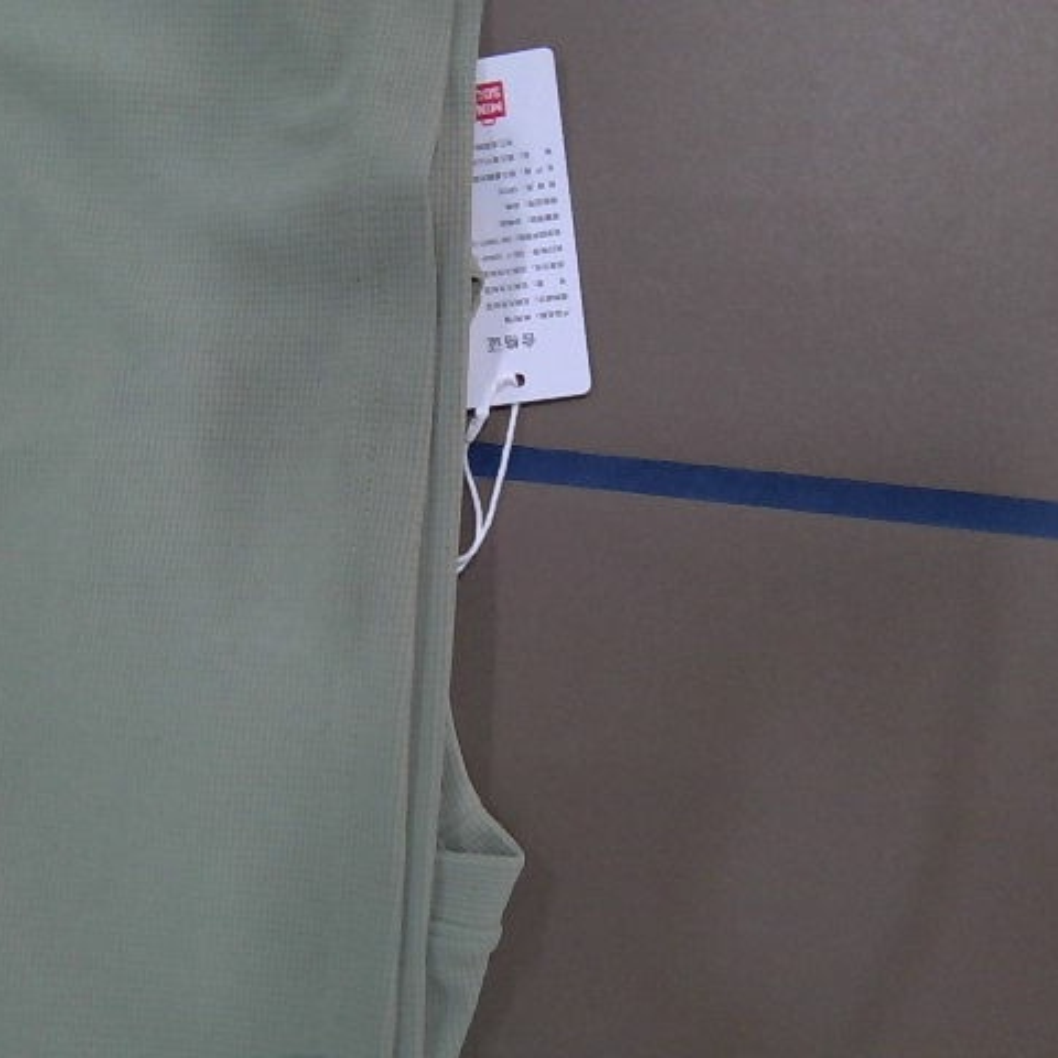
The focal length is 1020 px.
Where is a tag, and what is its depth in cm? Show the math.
Position in the image: (530, 320)
Edge pixels: (529, 51), (529, 400)
Apparent size = 400 - 51 = 349 px
Real size ~ 10.0 cm
Depth = focal length * real size / apparent size = 1020 * 10.0 / 349 = 29.2 cm
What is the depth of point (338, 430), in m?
0.28
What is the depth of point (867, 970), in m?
0.27
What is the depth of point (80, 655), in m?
0.29
